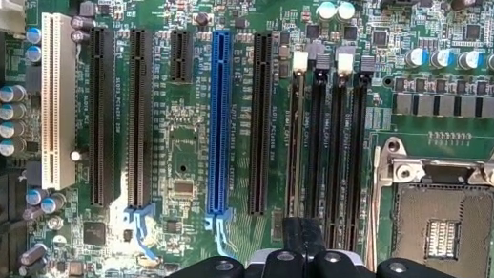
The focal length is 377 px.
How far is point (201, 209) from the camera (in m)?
0.195
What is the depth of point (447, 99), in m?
0.183
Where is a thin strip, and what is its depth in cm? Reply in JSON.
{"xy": [295, 137], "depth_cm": 18.8}
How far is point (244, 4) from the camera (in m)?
0.187
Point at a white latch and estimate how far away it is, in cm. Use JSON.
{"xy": [300, 63], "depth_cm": 16.8}
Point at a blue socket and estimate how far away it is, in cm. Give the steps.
Pixel: (219, 119)
Edges: (217, 214), (222, 30)
Span in the image = √((222 − 217)² + (214 − 30)²) = 184 px
Real span ≈ 8.9 cm
Distance from the camera = focal length × real span ÷ span in the image = 377 × 8.9 ÷ 184 = 18.2 cm
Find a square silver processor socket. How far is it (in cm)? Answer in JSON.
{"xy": [443, 224], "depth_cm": 19.0}
